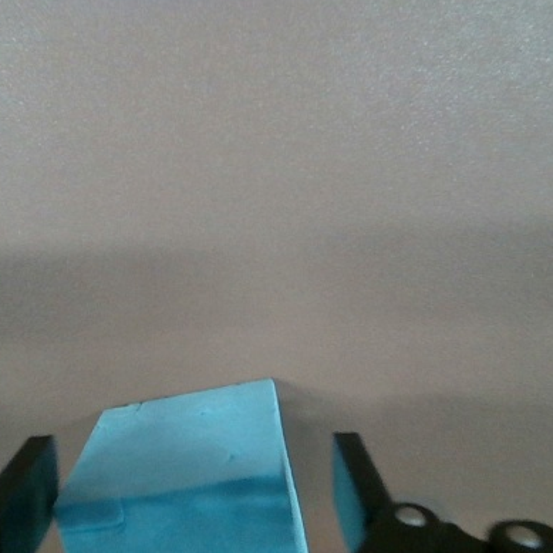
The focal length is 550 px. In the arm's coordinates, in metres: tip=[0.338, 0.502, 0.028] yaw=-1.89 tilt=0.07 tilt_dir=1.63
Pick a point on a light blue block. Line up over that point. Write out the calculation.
Light blue block: at (186, 496)
Spot straight below the gripper: (196, 448)
Error right in the picture ≈ 0.002 m
Error up in the picture ≈ 0.007 m, ignoring height (the point only appears below the landing spot because of the viewpoint)
Picture right, in the arm's axes = (cos(yaw), sin(yaw)) = (cos(-1.89), sin(-1.89)) = (-0.314, -0.949)
Picture up, in the arm's axes = (-sin(yaw), cos(yaw)) = (0.949, -0.314)
Move = error right · picture right + error up · picture up = 0.002 · (-0.314, -0.949) + 0.007 · (0.949, -0.314) = (0.006, -0.004) m
Target = tip + move = (0.338, 0.502) + (0.006, -0.004) = (0.344, 0.498) m
Distance to move = √(0.006² + (-0.004)²) = 0.007 m
Lined up before moving (within 0.02 m)? 0.007 < 0.02, so yes
